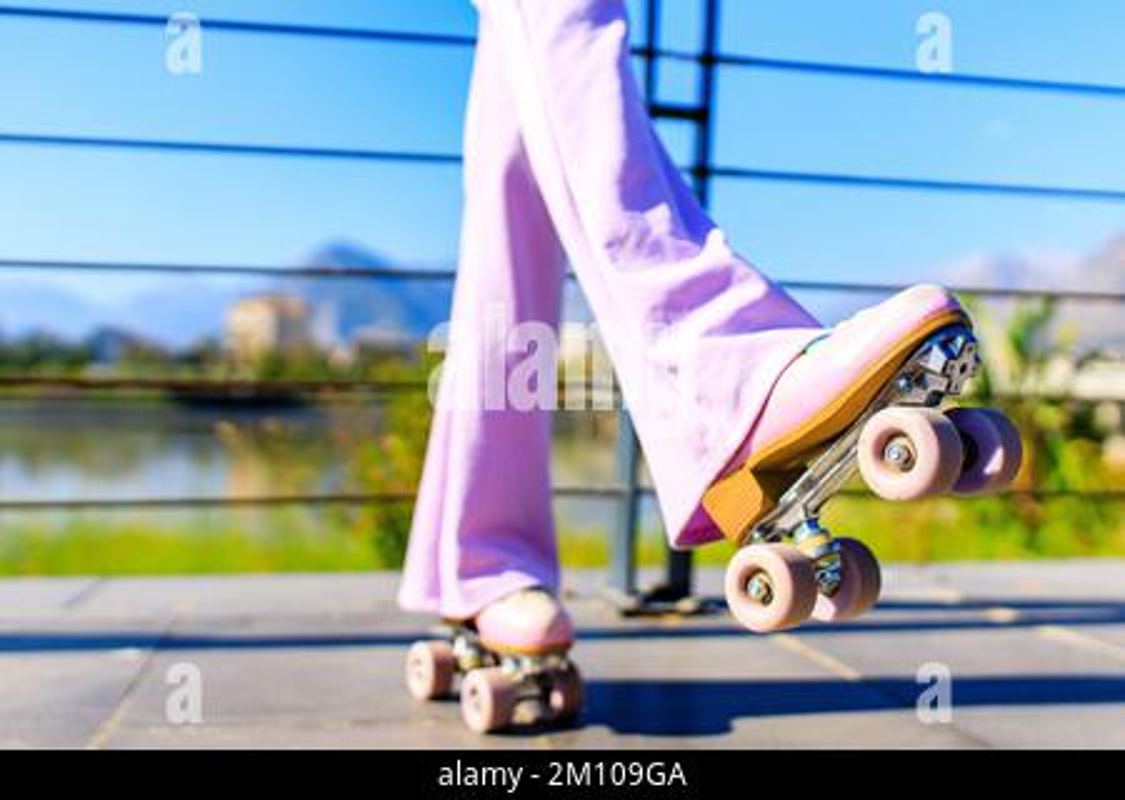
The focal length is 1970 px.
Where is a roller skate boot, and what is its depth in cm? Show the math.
Position in the image: (846, 436)
Edge pixels: (733, 613), (963, 311)
Size in the image = sqrt((963 - 733)^2 + (613 - 311)^2) = 380 px
Actual size ≈ 23.4 cm
Distance from the camera = focal length * actual size / size in the image = 1970 * 23.4 / 380 = 121.3 cm
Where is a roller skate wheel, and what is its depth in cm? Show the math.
Position in the image: (911, 453)
Edge pixels: (856, 453), (963, 453)
Size in the image = 963 - 856 = 107 px
Actual size ≈ 6.4 cm
Distance from the camera = focal length * actual size / size in the image = 1970 * 6.4 / 107 = 117.8 cm
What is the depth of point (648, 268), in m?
1.30
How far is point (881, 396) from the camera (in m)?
1.21
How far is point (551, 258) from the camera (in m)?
1.58
